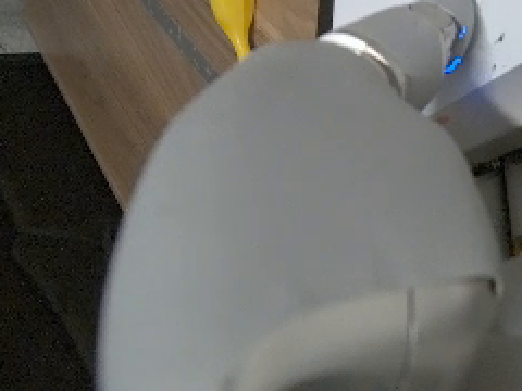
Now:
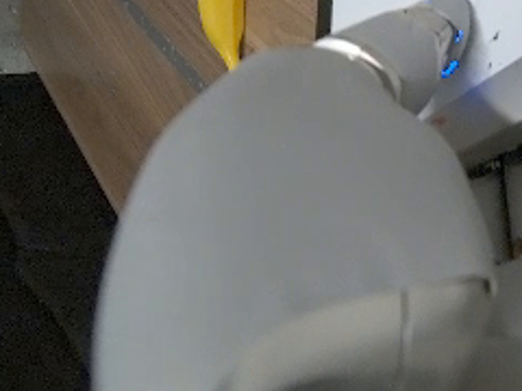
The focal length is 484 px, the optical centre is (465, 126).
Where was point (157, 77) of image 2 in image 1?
[163, 61]
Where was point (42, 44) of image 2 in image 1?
[46, 24]
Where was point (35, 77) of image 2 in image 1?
[39, 57]
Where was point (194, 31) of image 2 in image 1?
[203, 14]
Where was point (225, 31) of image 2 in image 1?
[234, 14]
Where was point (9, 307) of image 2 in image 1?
[6, 293]
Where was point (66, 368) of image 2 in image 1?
[62, 357]
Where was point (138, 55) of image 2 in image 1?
[143, 38]
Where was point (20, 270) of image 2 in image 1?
[18, 255]
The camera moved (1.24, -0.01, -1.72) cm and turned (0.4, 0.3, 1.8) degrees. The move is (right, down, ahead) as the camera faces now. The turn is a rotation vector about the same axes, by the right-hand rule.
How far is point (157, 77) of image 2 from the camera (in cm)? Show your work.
In image 1: (163, 61)
Lens distortion: small, but non-square pixels can throw off triangulation
Estimated depth ≈ 51.4 cm
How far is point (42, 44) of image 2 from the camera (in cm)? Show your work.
In image 1: (46, 24)
Lens distortion: small, but non-square pixels can throw off triangulation
Estimated depth ≈ 74.7 cm
